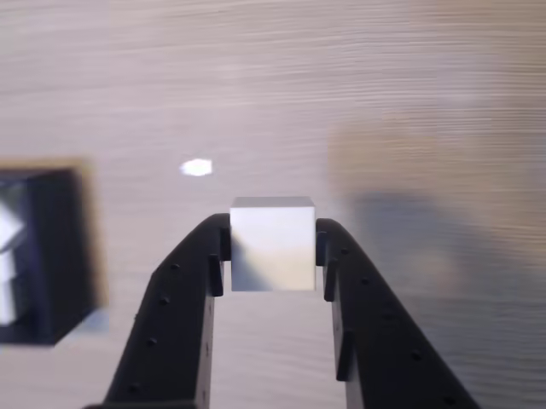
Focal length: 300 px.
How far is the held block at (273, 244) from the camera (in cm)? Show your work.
Actual span: about 3.3 cm
Opposite edges: (231, 244), (315, 244)
Apparent span = 315 - 231 = 84 px
Depth = focal length * actual span / apparent span = 300 * 3.3 / 84 = 11.8 cm
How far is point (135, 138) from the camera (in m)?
0.22
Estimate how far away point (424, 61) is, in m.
0.19
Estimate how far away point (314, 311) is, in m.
0.21
